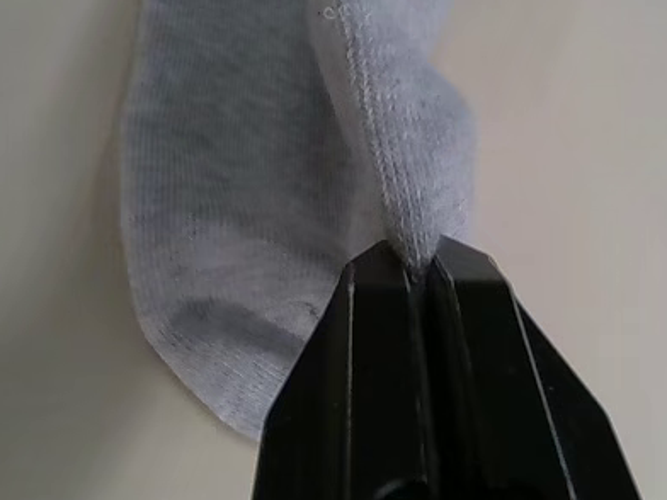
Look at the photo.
Between the spot at (80, 460) and the spot at (353, 97), the greater distance from the camera belongs to the spot at (80, 460).
From where the picture was taken, the spot at (186, 182) is about 5.7 in away.
Of the spot at (82, 460) and the spot at (50, 38), the one nearer the lens is the spot at (82, 460).
As the crow flies, the spot at (353, 97) to the spot at (50, 38) is 3.5 in.
The z-distance from the camera to the spot at (116, 414) is 4.9 in.
The distance of the spot at (80, 460) from the spot at (116, 414) is about 0.4 in.
